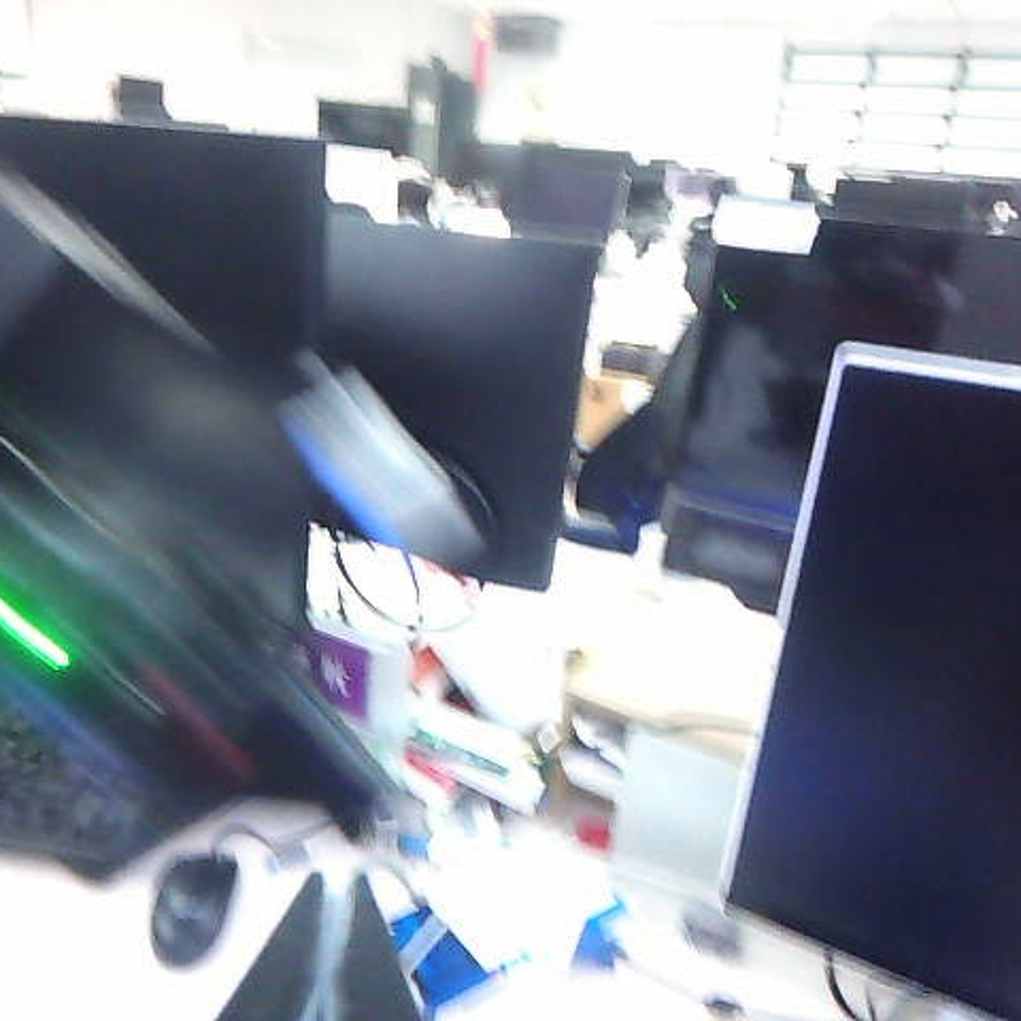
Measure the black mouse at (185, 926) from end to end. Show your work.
True size ≈ 8.4 cm
Edges: (175, 964), (206, 856)
Apparent size = √((206 - 175)² + (964 - 856)²) = 112 px
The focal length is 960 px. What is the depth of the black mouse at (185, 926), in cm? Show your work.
Distance = focal length × true size / apparent size = 960 × 8.4 / 112 = 72.0 cm
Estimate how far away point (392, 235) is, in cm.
81.7
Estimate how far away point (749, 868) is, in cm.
53.0
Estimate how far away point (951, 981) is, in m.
0.482
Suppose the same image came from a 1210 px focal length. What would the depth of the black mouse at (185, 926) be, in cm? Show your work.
Distance = focal length × true size / apparent size = 1210 × 8.4 / 112 = 90.8 cm
